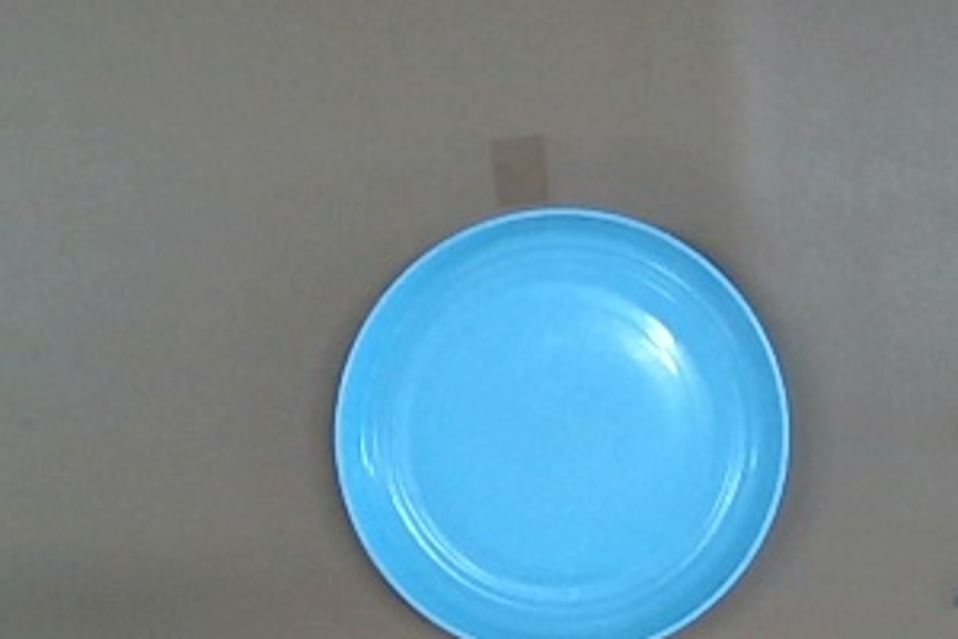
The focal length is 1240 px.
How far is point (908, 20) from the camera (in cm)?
54.9
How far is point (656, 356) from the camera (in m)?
0.554
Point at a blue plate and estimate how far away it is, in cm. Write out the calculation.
Location: (560, 439)
Opposite edges: (402, 274), (723, 595)
Apparent size = √((723 - 402)² + (595 - 274)²) = 454 px
True size ≈ 19.9 cm
Depth = focal length × true size / apparent size = 1240 × 19.9 / 454 = 54.4 cm
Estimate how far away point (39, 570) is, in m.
0.568
